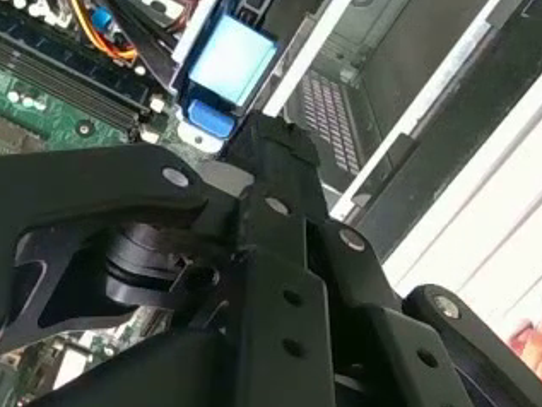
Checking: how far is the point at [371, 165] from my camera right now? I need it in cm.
~24.4 centimeters
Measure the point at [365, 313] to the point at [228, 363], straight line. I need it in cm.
~3.2 centimeters
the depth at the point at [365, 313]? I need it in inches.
~4.1 inches
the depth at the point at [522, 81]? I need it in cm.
~22.2 centimeters
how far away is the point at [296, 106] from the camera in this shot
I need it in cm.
~31.4 centimeters
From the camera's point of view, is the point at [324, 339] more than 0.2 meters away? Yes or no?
no
